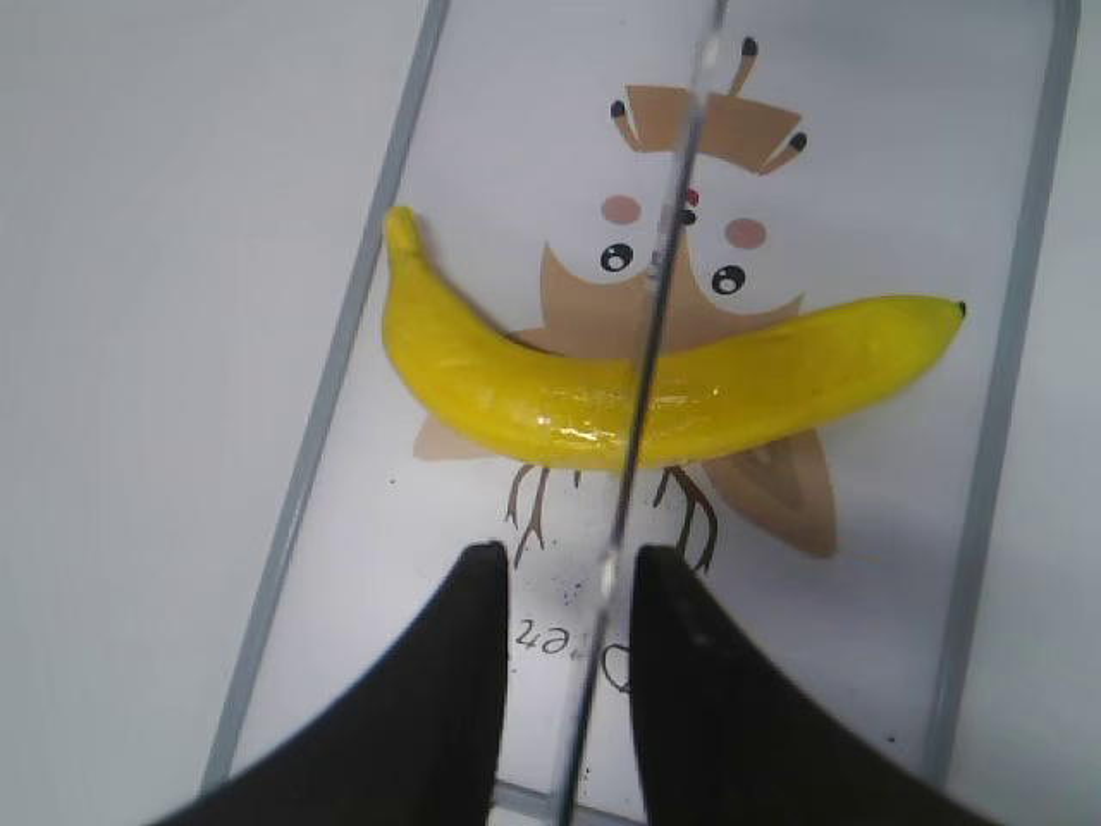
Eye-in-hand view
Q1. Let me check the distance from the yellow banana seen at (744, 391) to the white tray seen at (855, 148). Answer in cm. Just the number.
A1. 10.4

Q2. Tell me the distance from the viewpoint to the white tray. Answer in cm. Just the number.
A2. 28.8

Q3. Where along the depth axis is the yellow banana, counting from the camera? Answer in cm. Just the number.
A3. 24.4

